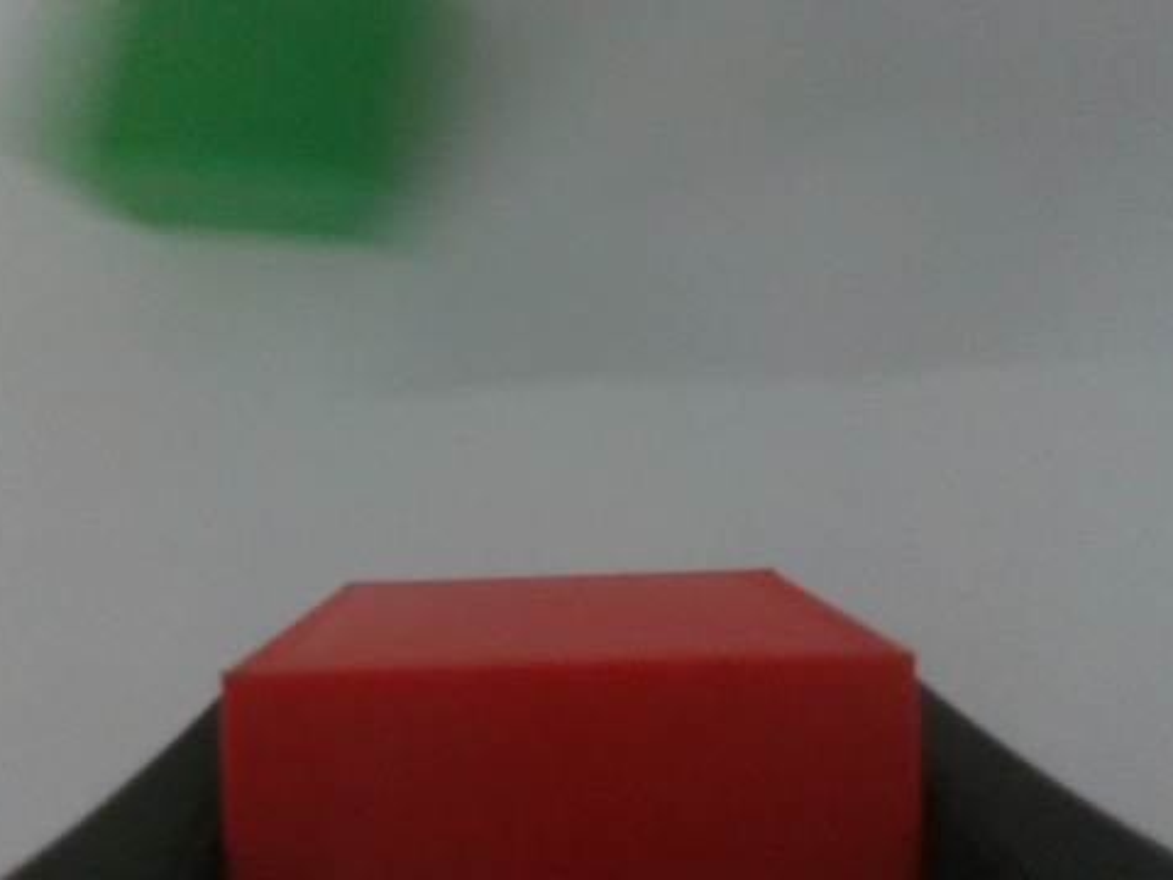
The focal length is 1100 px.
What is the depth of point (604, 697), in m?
0.10
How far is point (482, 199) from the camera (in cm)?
21.4
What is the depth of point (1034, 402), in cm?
21.7
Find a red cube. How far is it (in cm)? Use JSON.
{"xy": [609, 724], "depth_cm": 10.4}
